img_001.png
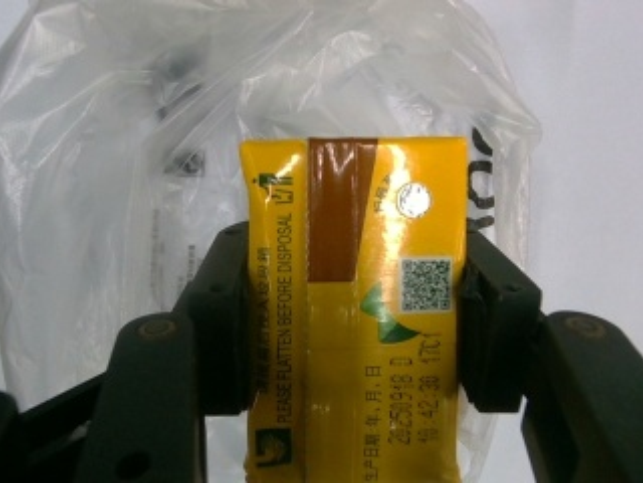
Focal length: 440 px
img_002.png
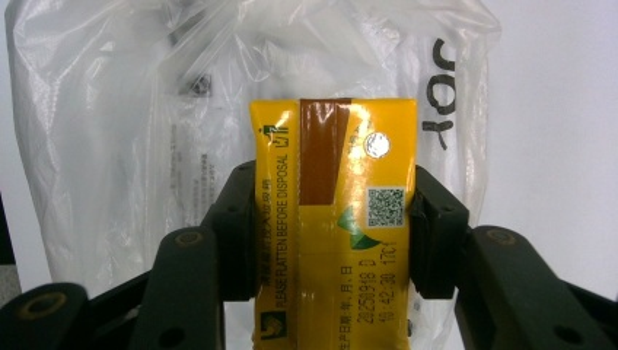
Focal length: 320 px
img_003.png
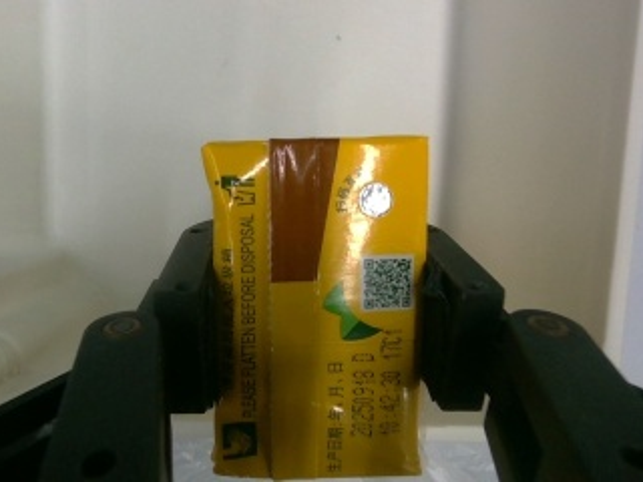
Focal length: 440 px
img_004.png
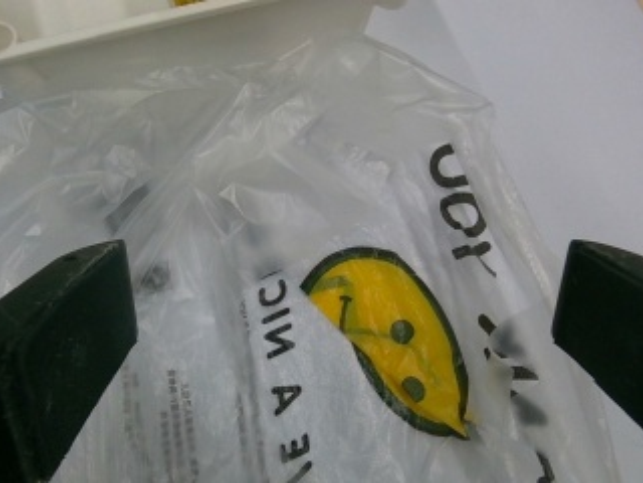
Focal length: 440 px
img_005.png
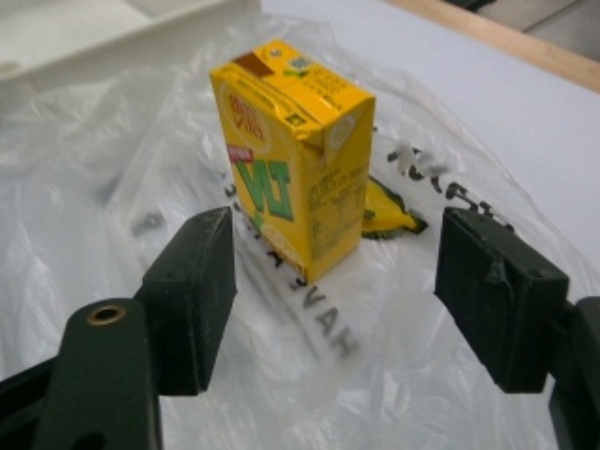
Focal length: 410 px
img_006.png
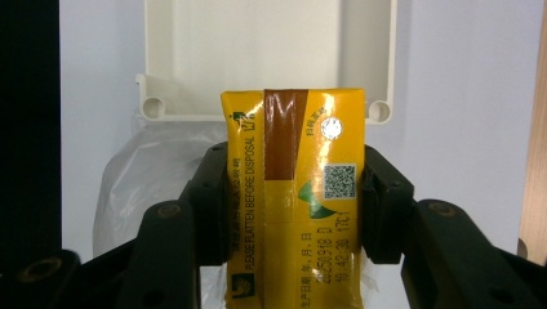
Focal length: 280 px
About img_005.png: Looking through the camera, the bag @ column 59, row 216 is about 19.5 centimeters away.
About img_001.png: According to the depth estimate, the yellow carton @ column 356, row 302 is 8.0 centimeters from the camera.
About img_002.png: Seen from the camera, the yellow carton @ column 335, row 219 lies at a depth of 7.9 centimeters.
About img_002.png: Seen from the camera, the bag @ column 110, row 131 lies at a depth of 19.7 centimeters.
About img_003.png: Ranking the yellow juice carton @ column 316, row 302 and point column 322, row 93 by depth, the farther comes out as point column 322, row 93.
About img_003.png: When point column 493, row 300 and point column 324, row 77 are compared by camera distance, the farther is point column 324, row 77.
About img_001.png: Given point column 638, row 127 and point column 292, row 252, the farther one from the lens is point column 638, row 127.
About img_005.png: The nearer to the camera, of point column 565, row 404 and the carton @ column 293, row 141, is point column 565, row 404.
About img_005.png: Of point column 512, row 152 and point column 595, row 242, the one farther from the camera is point column 512, row 152.
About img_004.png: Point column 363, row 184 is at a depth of 23.7 centimeters.
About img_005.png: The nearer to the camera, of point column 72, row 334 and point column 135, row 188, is point column 72, row 334.
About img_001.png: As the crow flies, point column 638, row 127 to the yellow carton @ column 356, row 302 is 25.2 centimeters.
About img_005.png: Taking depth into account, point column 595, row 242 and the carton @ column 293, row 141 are 20.7 centimeters apart.
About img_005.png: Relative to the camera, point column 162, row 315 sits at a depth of 7.2 centimeters.
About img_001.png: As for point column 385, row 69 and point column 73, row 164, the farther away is point column 385, row 69.
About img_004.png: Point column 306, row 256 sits 22.4 centimeters from the camera.
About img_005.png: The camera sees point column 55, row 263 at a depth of 17.4 centimeters.
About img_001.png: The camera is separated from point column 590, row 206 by 25.3 centimeters.
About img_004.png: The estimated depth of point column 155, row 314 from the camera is 20.9 centimeters.
